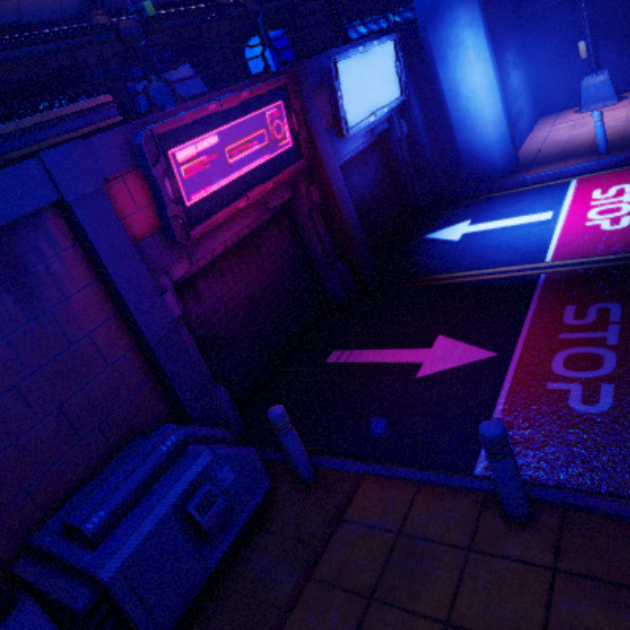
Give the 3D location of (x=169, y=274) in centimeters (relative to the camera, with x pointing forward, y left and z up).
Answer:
(736, 218, 61)

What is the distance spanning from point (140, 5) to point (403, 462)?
8113mm

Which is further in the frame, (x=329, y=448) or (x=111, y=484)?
(x=329, y=448)

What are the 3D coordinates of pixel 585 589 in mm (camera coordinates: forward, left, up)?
(4173, -2086, -2120)

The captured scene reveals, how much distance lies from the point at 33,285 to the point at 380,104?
915cm

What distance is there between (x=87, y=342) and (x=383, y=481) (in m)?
3.86

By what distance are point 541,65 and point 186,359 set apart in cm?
1714

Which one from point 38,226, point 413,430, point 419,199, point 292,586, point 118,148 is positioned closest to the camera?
point 292,586

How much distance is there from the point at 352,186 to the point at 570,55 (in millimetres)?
10579

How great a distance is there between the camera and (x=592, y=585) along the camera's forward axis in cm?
418

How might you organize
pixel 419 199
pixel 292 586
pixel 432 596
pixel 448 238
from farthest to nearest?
pixel 419 199, pixel 448 238, pixel 292 586, pixel 432 596

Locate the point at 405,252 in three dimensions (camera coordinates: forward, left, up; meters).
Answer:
(12.28, -2.17, 1.54)

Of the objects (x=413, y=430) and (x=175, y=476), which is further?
(x=413, y=430)

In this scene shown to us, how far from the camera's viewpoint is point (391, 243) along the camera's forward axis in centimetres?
1324

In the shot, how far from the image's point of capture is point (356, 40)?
11.7 meters

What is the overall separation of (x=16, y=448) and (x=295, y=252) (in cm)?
639

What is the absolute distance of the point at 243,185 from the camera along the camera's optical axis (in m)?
7.83

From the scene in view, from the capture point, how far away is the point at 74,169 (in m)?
5.62

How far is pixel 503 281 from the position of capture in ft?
30.5

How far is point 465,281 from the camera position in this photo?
9.85 meters

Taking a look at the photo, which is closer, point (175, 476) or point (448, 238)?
point (175, 476)

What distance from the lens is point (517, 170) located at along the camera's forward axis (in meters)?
14.0

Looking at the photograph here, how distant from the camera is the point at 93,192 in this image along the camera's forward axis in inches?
230
